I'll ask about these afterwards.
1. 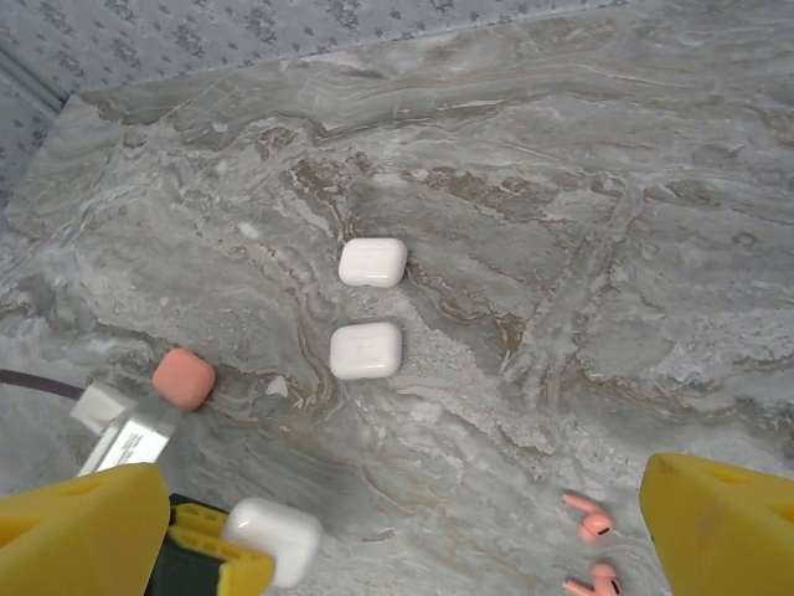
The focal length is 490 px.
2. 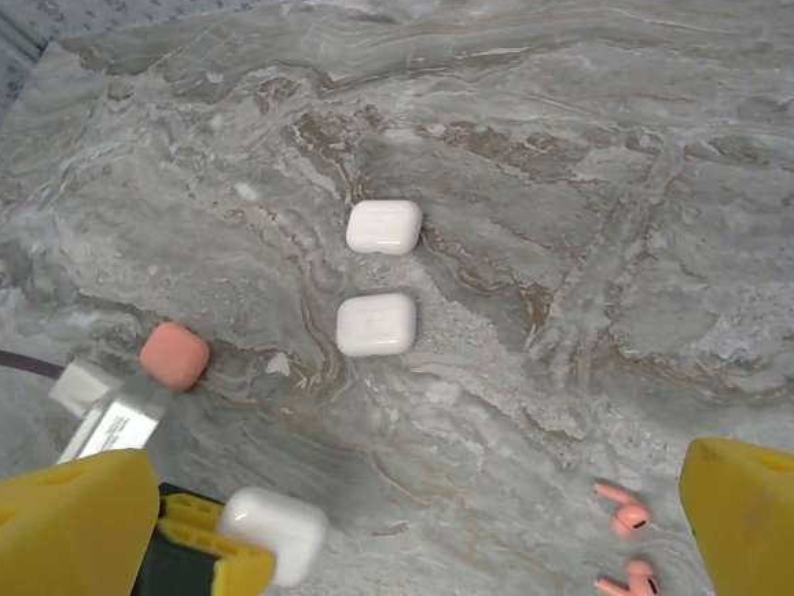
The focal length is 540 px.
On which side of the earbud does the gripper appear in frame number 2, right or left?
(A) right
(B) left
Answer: B
